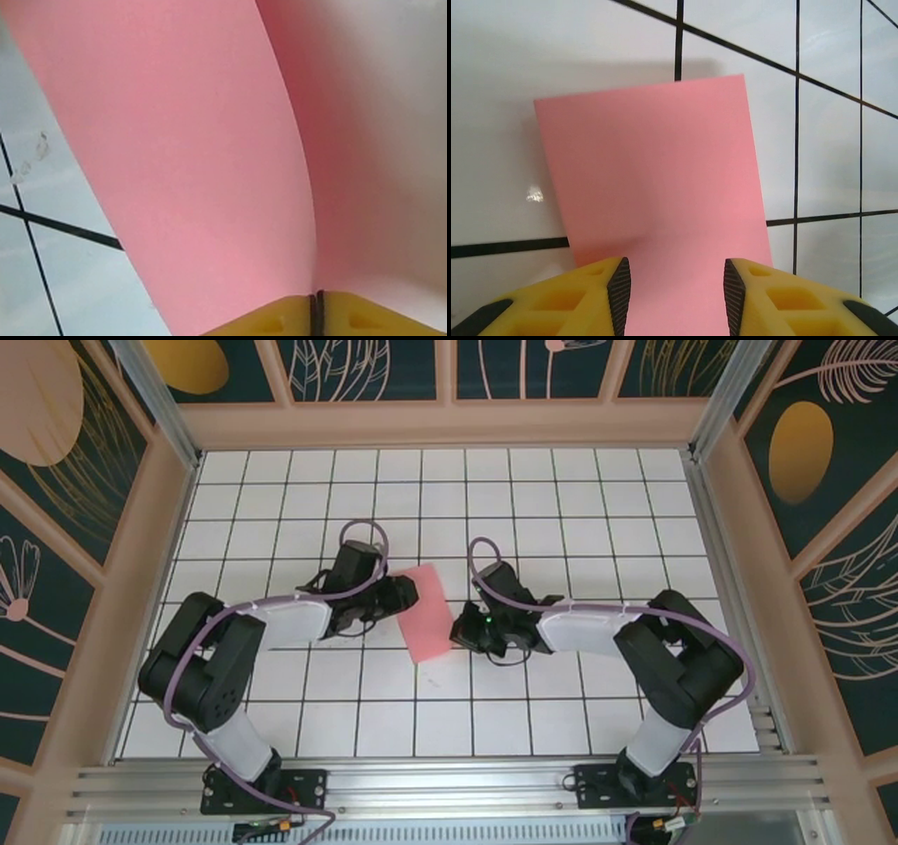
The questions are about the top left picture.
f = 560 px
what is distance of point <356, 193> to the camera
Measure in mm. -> about 103 mm
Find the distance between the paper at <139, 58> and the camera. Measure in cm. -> about 12.8 cm
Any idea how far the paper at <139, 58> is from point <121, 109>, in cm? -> about 1.8 cm
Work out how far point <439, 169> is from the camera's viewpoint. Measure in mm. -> about 88 mm
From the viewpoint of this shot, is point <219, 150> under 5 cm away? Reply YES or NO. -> NO
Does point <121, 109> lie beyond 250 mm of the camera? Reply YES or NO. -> NO
